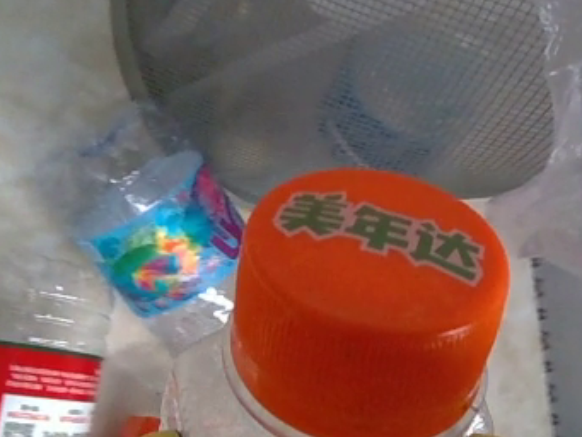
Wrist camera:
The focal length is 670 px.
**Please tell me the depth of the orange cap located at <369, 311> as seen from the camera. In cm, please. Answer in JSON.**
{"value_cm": 6.4}

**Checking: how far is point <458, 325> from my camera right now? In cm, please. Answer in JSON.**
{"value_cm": 6.4}

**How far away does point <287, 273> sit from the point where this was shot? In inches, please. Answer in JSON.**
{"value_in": 2.6}

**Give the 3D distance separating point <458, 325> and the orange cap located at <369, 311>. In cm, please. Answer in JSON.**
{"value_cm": 0.9}

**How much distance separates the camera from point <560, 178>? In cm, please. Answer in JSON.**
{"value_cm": 21.8}

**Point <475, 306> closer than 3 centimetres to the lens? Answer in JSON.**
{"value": false}

